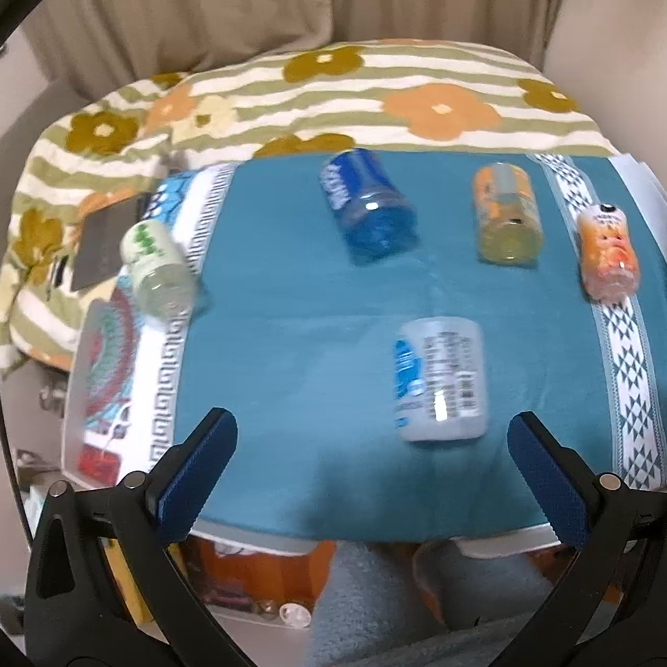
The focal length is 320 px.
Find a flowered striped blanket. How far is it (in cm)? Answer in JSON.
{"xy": [324, 100], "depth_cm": 64.2}
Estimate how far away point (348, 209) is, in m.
0.254
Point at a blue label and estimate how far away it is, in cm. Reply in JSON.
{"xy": [407, 369], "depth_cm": 20.7}
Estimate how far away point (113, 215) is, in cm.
57.5
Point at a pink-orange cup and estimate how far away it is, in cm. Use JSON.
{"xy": [609, 251], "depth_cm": 22.8}
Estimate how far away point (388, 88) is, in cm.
65.0
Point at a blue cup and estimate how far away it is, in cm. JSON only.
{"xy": [371, 207], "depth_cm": 24.6}
